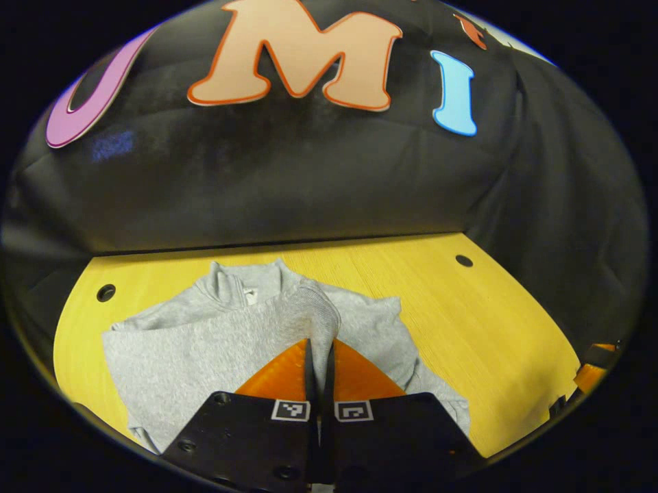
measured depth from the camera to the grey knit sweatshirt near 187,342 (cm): 21.5
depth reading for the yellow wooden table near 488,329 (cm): 30.4
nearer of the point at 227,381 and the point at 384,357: point at 227,381
